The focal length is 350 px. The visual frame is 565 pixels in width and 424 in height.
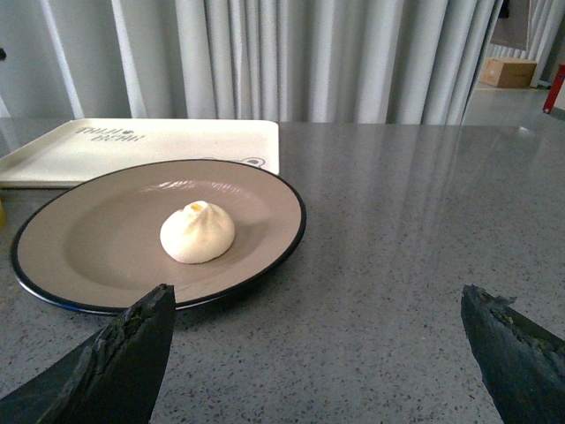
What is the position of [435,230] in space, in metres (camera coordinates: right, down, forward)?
(0.162, 0.014, 0.371)

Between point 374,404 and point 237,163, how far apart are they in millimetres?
260

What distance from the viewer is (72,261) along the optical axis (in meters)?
0.258

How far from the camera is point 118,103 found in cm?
73.1

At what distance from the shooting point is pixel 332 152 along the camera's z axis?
0.571 m

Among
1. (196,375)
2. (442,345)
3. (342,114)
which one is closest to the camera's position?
(196,375)

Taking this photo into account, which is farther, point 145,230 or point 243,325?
point 145,230

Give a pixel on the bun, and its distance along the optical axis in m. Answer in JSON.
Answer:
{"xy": [196, 231], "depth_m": 0.262}

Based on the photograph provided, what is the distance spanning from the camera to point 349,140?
0.626 meters

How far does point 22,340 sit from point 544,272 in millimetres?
421

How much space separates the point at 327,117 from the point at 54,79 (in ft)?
1.870

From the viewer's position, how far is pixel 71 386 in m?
0.062

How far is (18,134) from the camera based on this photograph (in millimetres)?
630

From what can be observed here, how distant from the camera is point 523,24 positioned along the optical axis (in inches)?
35.91

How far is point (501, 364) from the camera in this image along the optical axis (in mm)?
83

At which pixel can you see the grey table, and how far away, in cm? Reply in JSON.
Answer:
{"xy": [424, 266], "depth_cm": 31.7}

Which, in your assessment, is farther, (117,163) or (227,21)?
(227,21)

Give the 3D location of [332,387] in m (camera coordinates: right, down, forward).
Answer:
(0.030, 0.104, 0.213)

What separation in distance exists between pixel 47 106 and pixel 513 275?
0.866 meters
